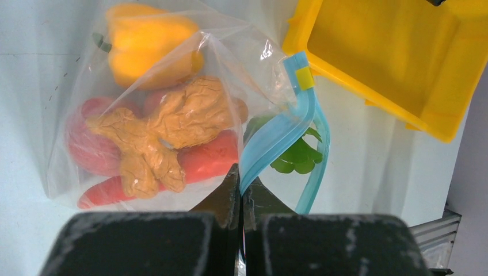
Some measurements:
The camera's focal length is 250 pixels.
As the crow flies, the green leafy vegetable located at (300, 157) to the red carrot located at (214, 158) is 7.9 centimetres.
